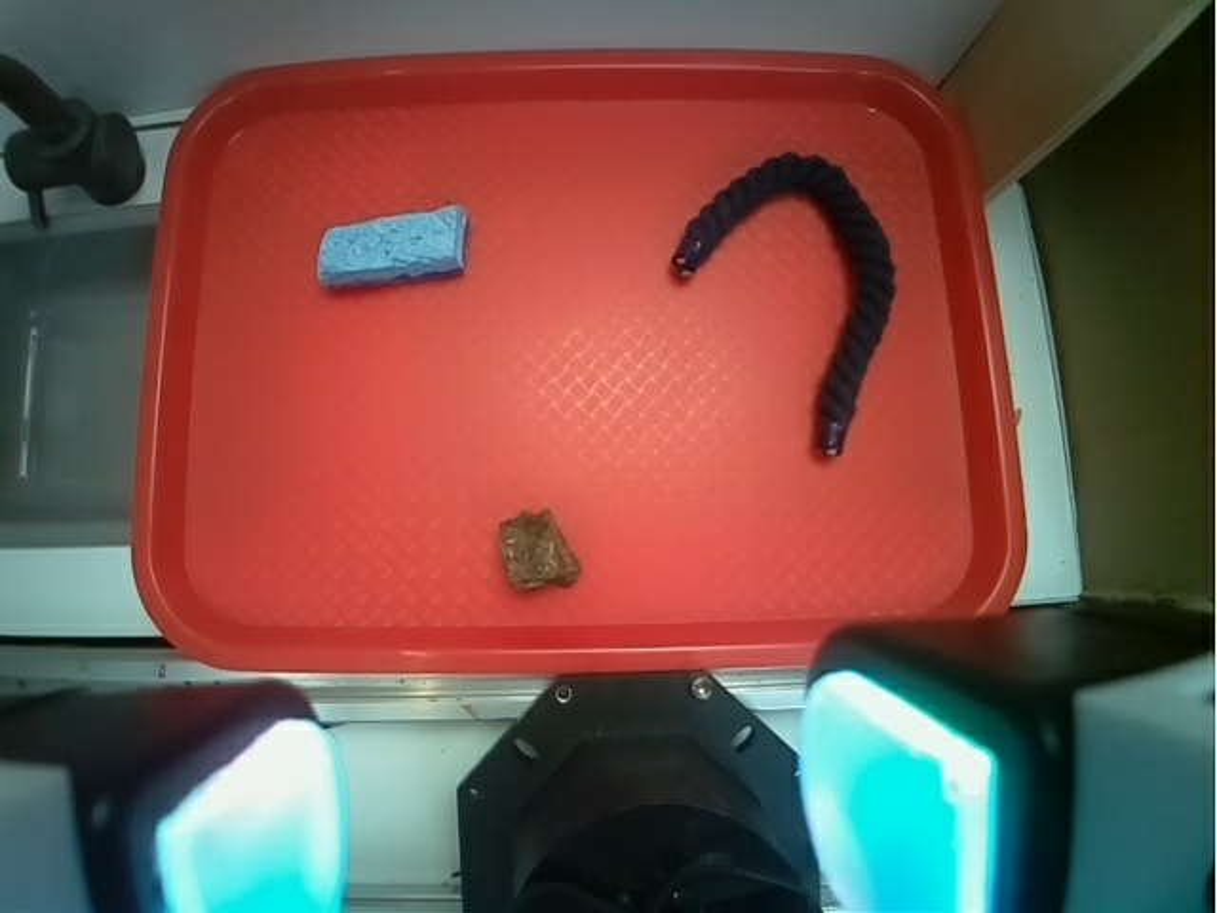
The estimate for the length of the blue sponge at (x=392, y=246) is 7.2 centimetres.
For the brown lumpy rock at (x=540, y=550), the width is 3.3 centimetres.
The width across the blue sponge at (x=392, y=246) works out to 3.1 centimetres.
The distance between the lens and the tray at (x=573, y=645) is 27.5 centimetres.
